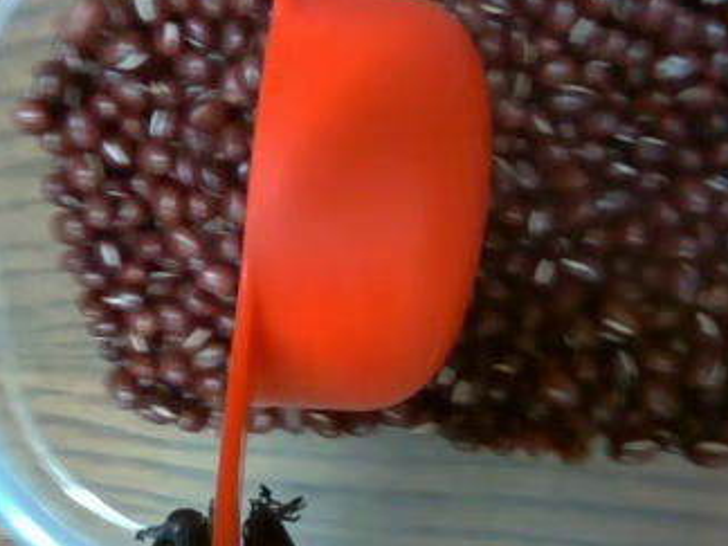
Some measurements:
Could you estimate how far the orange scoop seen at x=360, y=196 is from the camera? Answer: around 3.9 inches
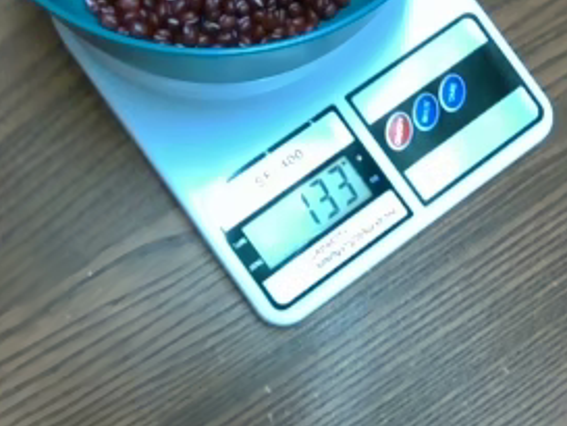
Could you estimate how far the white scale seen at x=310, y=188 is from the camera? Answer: around 10.7 inches
